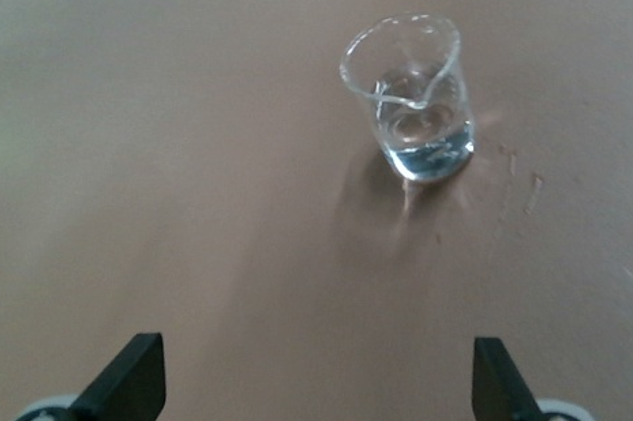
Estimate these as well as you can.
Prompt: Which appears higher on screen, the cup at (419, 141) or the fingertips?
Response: The cup at (419, 141) is higher in the photo.

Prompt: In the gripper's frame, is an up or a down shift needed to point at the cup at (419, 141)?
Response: Shift up.

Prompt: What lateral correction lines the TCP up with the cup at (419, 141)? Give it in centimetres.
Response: Approximately 3.8 cm to the right.

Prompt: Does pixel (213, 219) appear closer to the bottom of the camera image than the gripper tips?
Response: No.

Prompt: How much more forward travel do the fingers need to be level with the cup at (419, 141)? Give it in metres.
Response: 0.073 m in the pointing direction.

